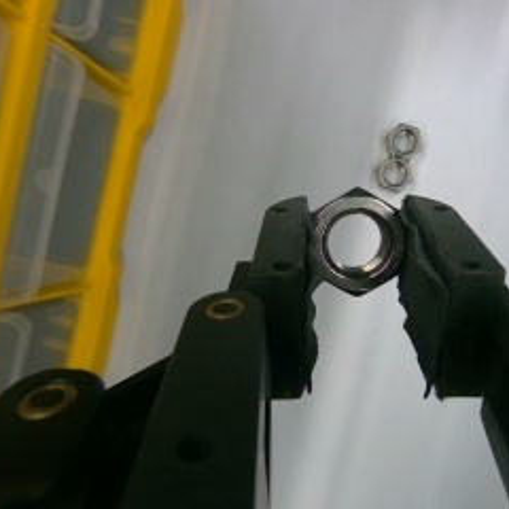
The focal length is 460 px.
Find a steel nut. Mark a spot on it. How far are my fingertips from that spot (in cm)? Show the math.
Where the fingertips would meet: at (365, 262), depth ≈ 11.2 cm
Steel nut: at (357, 281), depth ≈ 11.6 cm
Forward = object depth - fingertip depth = 11.6 - 11.2 = 0.4 cm
Right of the fingertips ≈ -0.2 cm
Down from the fingertips ≈ 0.5 cm
Straight-line distance = sqrt(forward^2 + right^2 + down^2) = sqrt(0.4^2 + (-0.2)^2 + 0.5^2) = 0.7 cm
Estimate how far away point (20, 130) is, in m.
0.189
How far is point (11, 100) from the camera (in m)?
0.184
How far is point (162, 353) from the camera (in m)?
0.310
